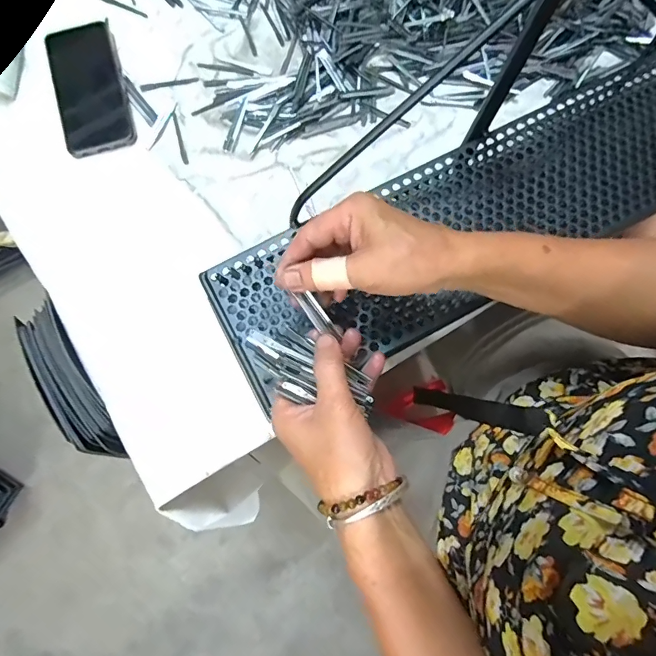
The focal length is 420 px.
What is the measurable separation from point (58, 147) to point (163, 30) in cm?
19.8

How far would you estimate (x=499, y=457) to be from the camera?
38.3cm

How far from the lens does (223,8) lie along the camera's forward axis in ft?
1.717

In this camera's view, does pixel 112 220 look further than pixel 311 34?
No

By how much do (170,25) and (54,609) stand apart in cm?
116.2

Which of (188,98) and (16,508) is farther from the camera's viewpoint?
(16,508)

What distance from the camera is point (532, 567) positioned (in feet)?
0.751

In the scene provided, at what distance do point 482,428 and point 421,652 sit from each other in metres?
0.227

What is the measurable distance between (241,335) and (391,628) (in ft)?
0.778

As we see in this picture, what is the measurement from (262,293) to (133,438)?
0.651ft

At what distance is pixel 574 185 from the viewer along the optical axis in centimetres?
40.1

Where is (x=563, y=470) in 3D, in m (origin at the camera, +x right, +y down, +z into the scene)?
(0.146, 0.089, 0.262)

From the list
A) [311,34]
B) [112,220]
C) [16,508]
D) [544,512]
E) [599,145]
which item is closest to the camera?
[544,512]

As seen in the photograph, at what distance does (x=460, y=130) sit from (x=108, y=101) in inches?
16.27

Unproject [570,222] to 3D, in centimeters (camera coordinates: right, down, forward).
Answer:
(22.9, -9.9, 39.7)

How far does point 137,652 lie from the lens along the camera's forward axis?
0.904m

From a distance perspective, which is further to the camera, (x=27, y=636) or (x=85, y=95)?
(x=27, y=636)

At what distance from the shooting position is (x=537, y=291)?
0.974 ft

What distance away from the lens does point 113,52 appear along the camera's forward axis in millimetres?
511

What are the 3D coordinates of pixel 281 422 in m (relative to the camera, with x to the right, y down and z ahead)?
(-0.033, 0.066, 0.293)

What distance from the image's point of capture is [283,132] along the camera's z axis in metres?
0.480

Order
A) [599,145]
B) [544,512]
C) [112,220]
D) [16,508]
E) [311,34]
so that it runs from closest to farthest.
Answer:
[544,512], [599,145], [112,220], [311,34], [16,508]

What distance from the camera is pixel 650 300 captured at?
293 mm
